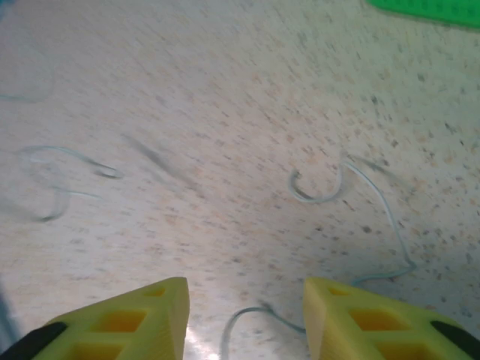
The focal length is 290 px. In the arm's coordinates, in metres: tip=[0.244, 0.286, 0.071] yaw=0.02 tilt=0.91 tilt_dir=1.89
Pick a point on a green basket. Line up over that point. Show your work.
Green basket: at (455, 11)
Where the gripper would land: (288, 296)
Error right in the image ~ 0.100 m
Error up in the image ~ 0.134 m
Image right, in the arm's axes = (cos(yaw), sin(yaw)) = (cos(0.02), sin(0.02)) = (1.000, 0.020)
Image up, in the arm's axes = (-sin(yaw), cos(yaw)) = (-0.020, 1.000)
Move = error right * image right + error up * image up = 0.100 * (1.000, 0.020) + 0.134 * (-0.020, 1.000) = (0.097, 0.136) m
Target = tip + move = (0.244, 0.286) + (0.097, 0.136) = (0.341, 0.422) m
Length of the move = sqrt(0.097**2 + 0.136**2) = 0.167 m
Lined up before moving (within 0.02 m)? 0.167 >= 0.02, so no
